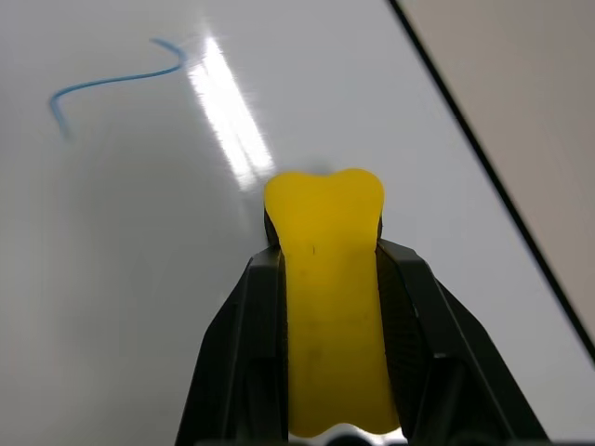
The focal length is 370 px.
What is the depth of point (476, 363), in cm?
6.1
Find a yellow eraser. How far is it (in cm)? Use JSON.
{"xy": [329, 306], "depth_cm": 8.5}
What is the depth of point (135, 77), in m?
0.13
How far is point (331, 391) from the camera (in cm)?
7.8
